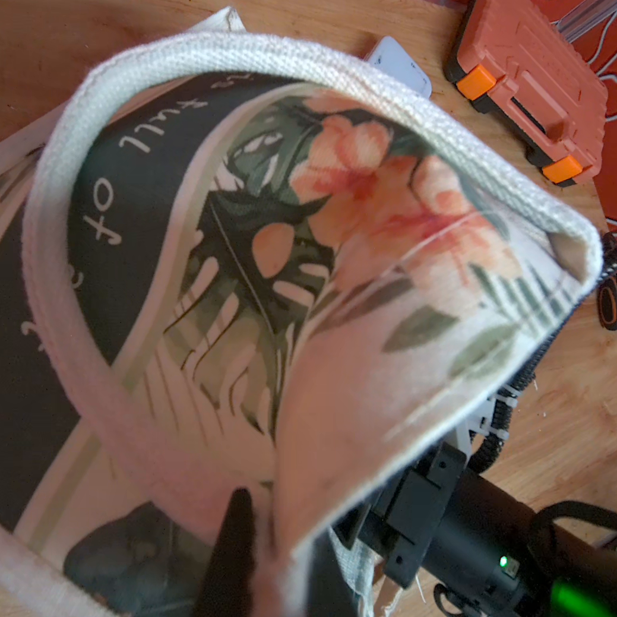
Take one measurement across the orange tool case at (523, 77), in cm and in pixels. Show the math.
Physical size ~ 27.5 cm
Opposite edges: (466, 15), (601, 161)
Size in pixels = sqrt((601 - 466)**2 + (161 - 15)**2) = 199 px
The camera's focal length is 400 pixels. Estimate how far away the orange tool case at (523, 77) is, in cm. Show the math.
Depth = focal length * physical size / size in pixels = 400 * 27.5 / 199 = 55.3 cm
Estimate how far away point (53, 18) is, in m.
0.344
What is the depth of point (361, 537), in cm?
20.8
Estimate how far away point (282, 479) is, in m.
0.088
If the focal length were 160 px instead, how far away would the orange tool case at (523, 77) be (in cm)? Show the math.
Depth = focal length * physical size / size in pixels = 160 * 27.5 / 199 = 22.1 cm
